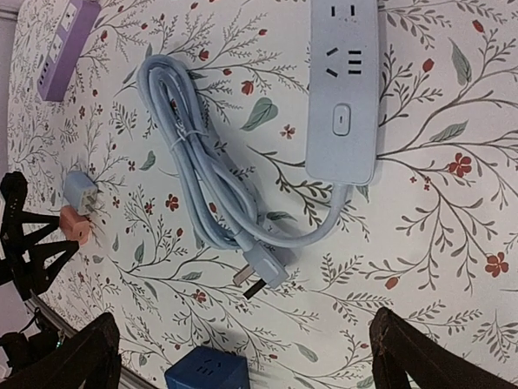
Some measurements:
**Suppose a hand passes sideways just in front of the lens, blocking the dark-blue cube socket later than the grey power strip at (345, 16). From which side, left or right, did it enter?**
Right.

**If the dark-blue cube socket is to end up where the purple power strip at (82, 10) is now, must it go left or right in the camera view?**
Left.

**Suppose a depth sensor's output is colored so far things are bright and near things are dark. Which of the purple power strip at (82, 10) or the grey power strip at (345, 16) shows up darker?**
The grey power strip.

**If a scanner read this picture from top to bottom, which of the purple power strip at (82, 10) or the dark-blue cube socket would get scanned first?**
The purple power strip.

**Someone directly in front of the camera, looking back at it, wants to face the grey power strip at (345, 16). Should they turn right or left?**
Left.

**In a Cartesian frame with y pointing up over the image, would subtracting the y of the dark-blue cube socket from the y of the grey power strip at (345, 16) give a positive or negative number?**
Positive.

